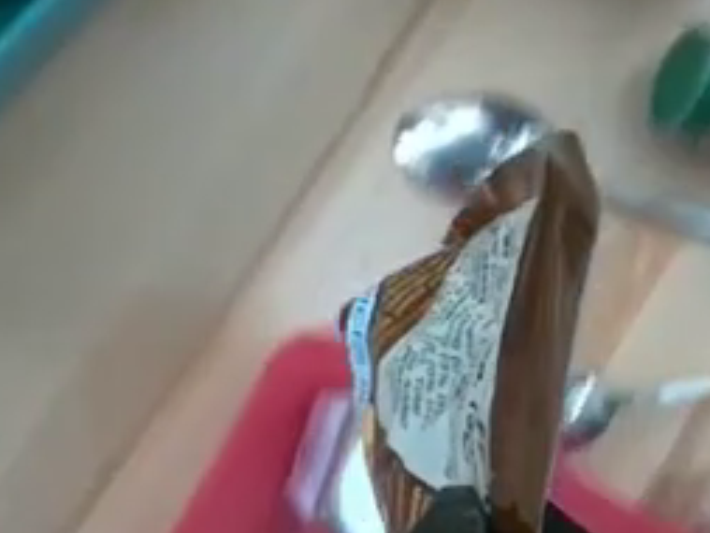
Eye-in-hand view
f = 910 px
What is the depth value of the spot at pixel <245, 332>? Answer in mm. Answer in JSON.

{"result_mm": 349}

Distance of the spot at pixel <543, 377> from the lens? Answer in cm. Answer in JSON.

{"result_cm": 9.6}

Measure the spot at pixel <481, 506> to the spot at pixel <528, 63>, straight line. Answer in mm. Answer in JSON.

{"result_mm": 311}

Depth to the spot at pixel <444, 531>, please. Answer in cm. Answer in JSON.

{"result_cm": 8.8}

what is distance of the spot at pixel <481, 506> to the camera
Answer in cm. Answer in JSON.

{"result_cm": 9.5}

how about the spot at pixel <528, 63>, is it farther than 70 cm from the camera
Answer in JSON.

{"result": false}

